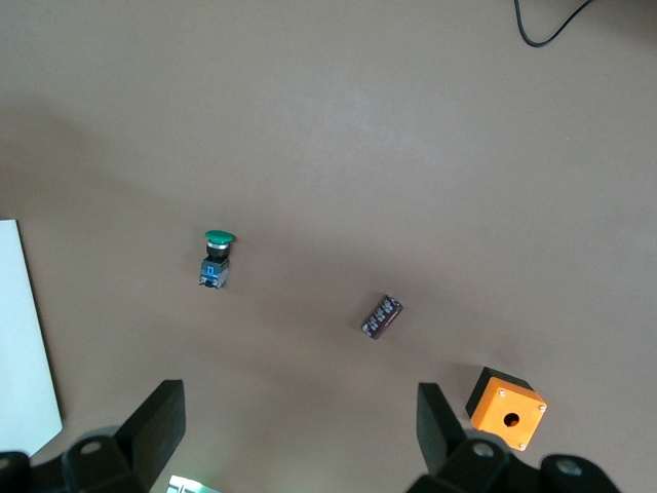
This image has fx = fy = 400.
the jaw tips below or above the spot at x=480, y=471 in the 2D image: above
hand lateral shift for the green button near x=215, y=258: 15.0 centimeters left
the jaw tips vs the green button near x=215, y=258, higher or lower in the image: lower
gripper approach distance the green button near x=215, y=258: 40.5 centimeters
